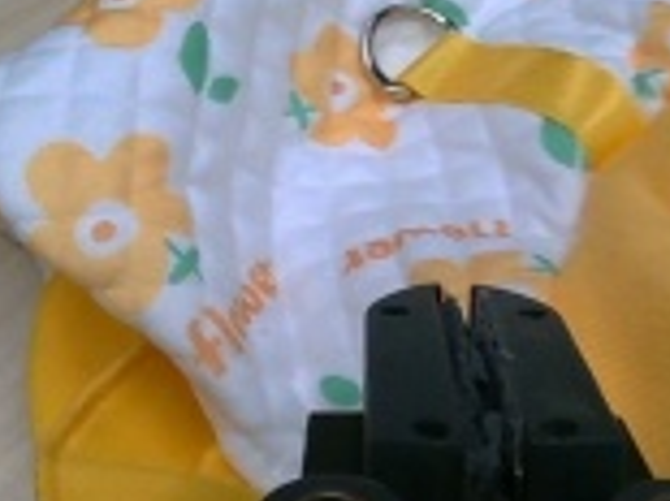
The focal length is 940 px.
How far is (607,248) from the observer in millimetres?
152

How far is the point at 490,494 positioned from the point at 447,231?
3.53 inches

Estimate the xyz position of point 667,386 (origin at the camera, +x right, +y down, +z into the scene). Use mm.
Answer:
(50, 20, 136)

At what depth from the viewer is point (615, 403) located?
14.1 centimetres

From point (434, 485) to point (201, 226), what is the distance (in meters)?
0.090

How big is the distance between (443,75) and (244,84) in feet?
0.142

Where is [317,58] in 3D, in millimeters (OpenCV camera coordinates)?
(-3, -39, 196)

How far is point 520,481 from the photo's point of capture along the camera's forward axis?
78 mm

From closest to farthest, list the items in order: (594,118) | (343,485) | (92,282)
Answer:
1. (343,485)
2. (92,282)
3. (594,118)

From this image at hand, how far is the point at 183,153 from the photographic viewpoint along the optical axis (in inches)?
6.53

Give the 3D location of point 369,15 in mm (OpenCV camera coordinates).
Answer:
(8, -50, 204)

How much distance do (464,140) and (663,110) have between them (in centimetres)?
3.7

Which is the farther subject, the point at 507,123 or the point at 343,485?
the point at 507,123

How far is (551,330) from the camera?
3.80 inches

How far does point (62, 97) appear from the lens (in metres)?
0.166

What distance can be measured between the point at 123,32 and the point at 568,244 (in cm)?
8.8

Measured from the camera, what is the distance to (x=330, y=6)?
0.201 m

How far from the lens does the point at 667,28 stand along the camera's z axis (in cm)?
19.0

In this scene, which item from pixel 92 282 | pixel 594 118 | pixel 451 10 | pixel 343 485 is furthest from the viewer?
pixel 451 10

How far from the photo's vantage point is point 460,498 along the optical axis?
0.259ft

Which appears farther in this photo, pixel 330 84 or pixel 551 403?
pixel 330 84

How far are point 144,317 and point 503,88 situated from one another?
3.37 inches

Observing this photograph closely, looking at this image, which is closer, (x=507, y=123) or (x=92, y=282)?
(x=92, y=282)
